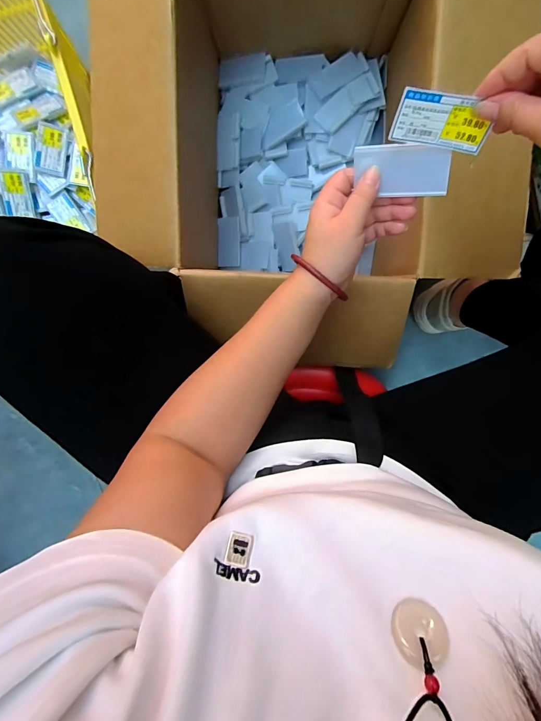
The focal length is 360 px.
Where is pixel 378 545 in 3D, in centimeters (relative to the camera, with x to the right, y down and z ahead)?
(5.7, 9.5, 19.4)

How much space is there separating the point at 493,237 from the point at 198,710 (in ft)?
1.560

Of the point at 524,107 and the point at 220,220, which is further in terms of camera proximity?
the point at 220,220

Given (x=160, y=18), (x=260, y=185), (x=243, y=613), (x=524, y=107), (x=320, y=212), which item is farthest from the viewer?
(x=260, y=185)

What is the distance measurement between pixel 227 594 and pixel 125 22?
557 mm

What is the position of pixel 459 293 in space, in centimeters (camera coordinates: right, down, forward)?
(31.7, -11.6, 57.4)

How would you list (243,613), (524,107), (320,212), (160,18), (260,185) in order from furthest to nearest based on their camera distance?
1. (260,185)
2. (160,18)
3. (320,212)
4. (524,107)
5. (243,613)

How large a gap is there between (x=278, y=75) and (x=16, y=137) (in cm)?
43.6

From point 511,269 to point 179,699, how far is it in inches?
19.15

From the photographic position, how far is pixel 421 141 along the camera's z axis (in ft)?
0.877

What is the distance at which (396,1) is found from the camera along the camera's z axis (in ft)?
1.336

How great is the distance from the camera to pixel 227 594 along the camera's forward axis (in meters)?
0.173

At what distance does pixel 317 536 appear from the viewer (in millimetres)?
196

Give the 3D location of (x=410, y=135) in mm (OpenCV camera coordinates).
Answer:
(113, -181, 264)

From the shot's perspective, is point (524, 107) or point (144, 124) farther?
point (144, 124)

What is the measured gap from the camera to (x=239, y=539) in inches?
7.58

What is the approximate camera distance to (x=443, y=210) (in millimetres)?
380

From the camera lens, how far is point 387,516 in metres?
0.206

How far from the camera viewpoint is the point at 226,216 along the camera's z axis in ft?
1.954

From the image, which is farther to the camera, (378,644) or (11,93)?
(11,93)

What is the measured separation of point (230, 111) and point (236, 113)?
0.012 m

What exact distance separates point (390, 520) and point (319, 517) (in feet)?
0.130

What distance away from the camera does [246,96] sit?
1.786ft
